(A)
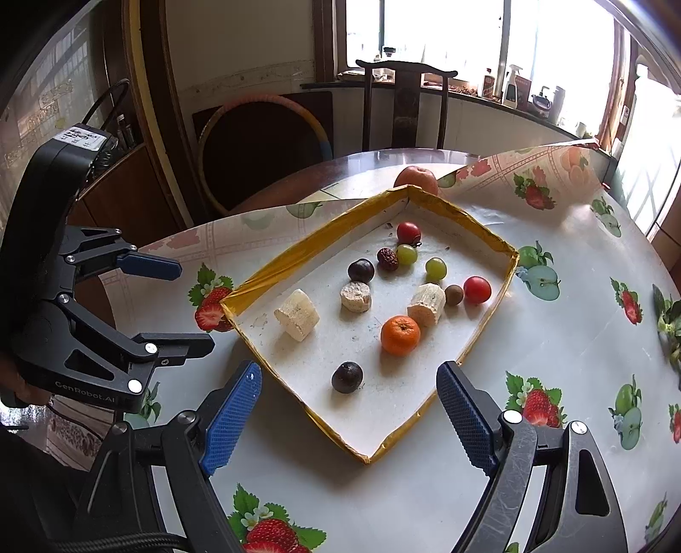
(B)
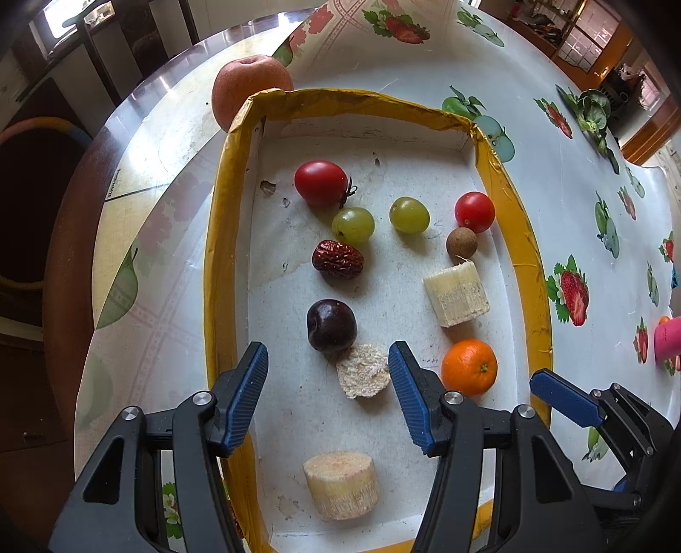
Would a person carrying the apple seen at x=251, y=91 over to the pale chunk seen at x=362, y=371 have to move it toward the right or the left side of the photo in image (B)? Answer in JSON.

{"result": "right"}

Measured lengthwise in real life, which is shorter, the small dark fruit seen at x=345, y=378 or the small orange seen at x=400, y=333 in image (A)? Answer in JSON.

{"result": "small dark fruit"}

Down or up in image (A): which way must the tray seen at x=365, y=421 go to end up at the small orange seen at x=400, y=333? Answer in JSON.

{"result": "up"}

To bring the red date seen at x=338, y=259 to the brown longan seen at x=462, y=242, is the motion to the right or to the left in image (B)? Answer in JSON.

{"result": "right"}

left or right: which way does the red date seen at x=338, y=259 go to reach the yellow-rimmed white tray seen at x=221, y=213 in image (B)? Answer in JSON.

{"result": "left"}

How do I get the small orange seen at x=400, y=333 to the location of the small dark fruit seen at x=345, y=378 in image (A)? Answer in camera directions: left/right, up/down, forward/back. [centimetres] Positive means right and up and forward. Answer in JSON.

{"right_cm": -4.6, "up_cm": -3.4, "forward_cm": -1.7}

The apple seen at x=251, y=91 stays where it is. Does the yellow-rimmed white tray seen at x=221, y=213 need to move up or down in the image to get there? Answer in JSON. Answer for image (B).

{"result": "up"}

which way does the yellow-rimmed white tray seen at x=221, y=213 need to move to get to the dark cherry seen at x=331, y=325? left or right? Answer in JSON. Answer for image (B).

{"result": "right"}

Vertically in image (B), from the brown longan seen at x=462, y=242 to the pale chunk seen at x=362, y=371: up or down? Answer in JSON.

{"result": "down"}

